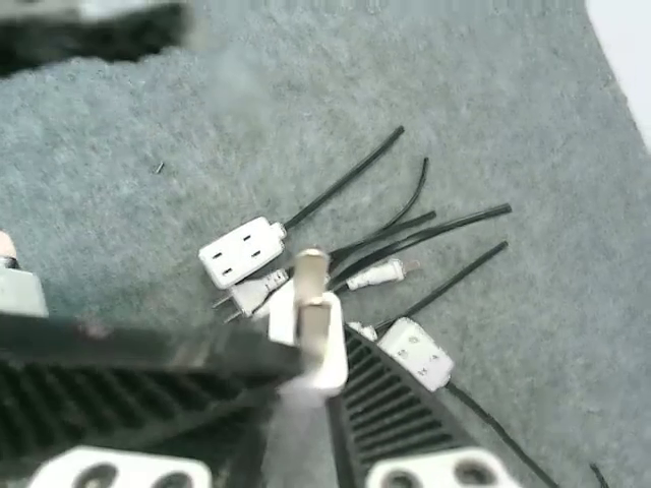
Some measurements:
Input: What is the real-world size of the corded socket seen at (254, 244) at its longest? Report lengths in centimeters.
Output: It's 5.7 centimeters long.
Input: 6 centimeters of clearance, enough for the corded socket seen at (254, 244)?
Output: Yes
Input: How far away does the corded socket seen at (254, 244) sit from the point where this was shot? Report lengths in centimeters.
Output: The corded socket seen at (254, 244) sits about 29.8 centimeters away.
